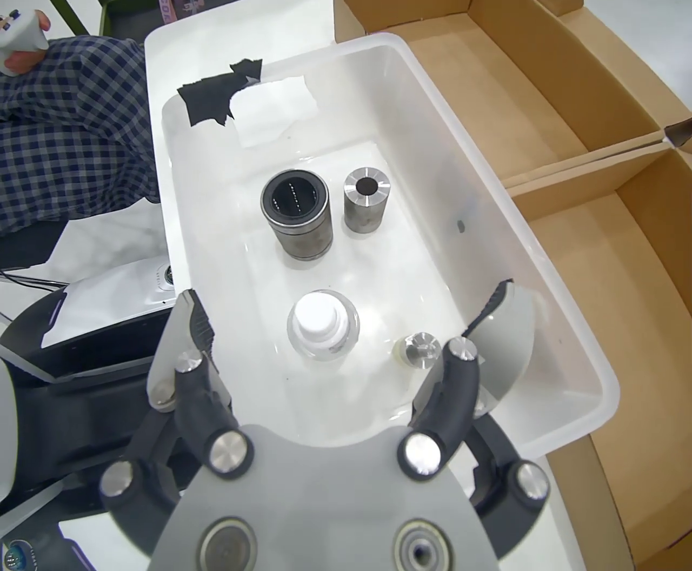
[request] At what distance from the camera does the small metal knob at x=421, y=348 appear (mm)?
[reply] 174 mm
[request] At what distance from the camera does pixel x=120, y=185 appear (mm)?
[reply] 515 mm
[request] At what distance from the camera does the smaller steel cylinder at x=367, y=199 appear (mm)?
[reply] 208 mm
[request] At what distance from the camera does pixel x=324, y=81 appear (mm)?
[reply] 212 mm
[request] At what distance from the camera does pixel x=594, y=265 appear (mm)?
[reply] 230 mm
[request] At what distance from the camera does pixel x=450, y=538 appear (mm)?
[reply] 45 mm
